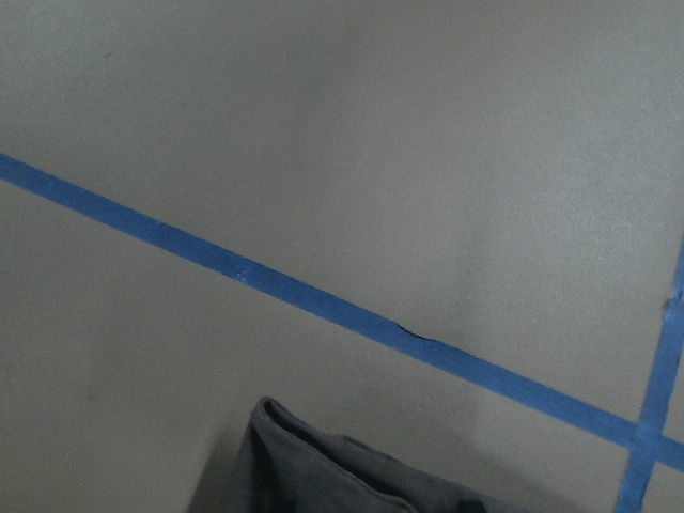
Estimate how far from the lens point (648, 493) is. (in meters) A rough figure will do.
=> 0.18 meters
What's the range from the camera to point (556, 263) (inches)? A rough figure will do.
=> 8 inches
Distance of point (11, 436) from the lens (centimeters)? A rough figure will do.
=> 18 centimeters
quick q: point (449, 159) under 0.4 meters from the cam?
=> Yes
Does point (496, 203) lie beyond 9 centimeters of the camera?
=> Yes
